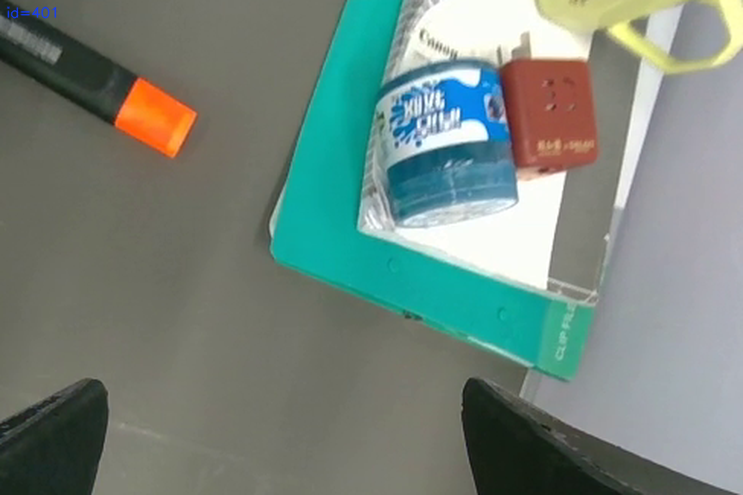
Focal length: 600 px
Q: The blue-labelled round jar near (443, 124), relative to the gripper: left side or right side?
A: Right
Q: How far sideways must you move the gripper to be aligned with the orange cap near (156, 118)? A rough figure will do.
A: 7 centimetres to the left
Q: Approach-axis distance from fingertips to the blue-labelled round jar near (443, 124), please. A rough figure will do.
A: 17 centimetres
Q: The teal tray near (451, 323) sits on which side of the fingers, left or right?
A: Right
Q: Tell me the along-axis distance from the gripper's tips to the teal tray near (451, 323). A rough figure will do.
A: 15 centimetres
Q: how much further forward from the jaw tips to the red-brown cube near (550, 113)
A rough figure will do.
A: 20 centimetres
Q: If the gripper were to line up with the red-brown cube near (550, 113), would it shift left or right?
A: Right
